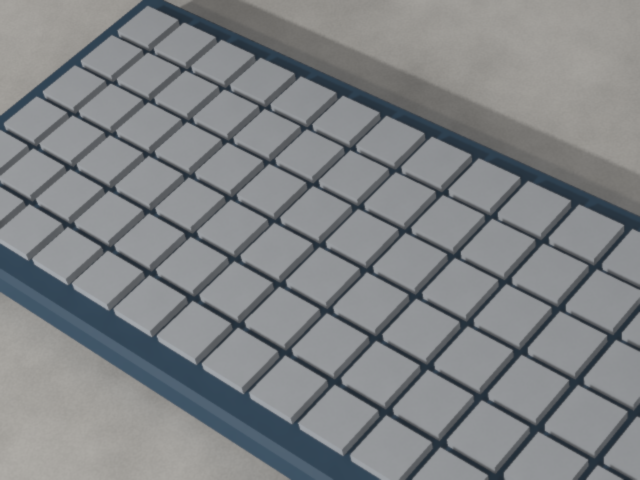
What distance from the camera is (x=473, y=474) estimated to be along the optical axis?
0.41m

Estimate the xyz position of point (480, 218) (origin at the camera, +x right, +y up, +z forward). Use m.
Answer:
(0.049, 0.007, 0.476)

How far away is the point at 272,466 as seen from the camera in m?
0.44

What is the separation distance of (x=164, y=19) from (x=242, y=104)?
0.06m

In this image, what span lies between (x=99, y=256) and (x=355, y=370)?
100 mm

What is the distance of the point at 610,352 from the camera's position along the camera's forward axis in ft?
1.42

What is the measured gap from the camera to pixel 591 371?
0.43m

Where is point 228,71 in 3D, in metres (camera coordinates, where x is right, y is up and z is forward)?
(-0.032, 0.059, 0.541)

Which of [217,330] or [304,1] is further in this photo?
[304,1]

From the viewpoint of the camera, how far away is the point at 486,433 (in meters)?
0.42

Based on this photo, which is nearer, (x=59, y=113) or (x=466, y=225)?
(x=466, y=225)

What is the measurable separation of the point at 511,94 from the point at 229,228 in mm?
115

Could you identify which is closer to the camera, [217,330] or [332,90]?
[217,330]

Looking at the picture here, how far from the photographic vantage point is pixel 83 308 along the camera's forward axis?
48.0cm

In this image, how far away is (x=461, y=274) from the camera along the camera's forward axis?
18.18 inches

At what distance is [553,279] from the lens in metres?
0.46

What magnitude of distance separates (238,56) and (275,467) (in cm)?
16.7

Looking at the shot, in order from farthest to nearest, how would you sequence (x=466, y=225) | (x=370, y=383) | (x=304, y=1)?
(x=304, y=1), (x=466, y=225), (x=370, y=383)

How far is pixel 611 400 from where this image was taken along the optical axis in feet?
1.40

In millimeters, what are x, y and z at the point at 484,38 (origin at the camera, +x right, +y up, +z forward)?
(59, 73, 557)

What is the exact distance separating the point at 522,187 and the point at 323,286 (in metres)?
0.07

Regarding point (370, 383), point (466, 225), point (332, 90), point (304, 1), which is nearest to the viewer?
point (370, 383)
